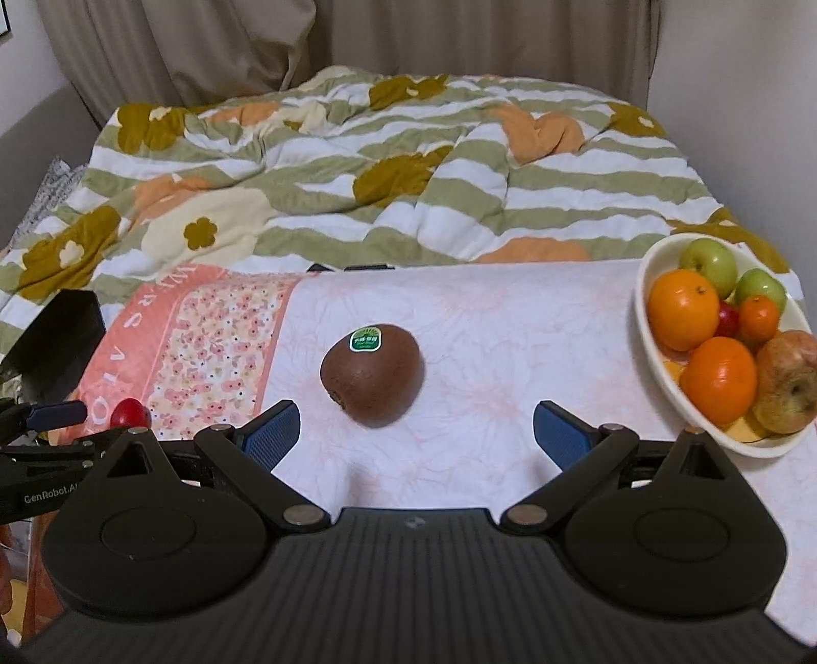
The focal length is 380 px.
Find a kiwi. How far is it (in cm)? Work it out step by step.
Location: (373, 374)
Opposite edges: (340, 407), (412, 335)
Size in the image = sqrt((412 - 340)**2 + (407 - 335)**2) = 102 px
Physical size ~ 6.2 cm
Distance = focal length * physical size / size in the image = 380 * 6.2 / 102 = 23.1 cm
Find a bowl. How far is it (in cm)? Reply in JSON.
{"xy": [645, 312], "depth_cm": 22.4}
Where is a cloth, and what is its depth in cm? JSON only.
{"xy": [485, 317], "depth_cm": 27.2}
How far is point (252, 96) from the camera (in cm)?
103.6
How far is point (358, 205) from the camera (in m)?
0.656
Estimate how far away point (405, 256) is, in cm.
52.7
